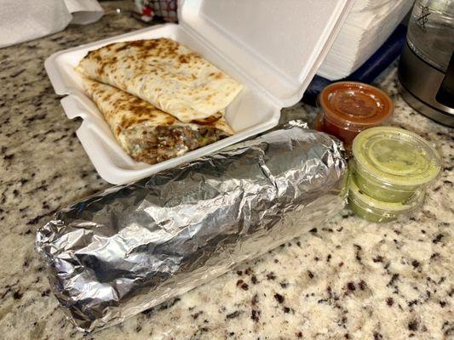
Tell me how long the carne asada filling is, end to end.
8.5 centimetres.

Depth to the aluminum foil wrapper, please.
44.4 centimetres.

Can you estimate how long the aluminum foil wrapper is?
22.2 centimetres.

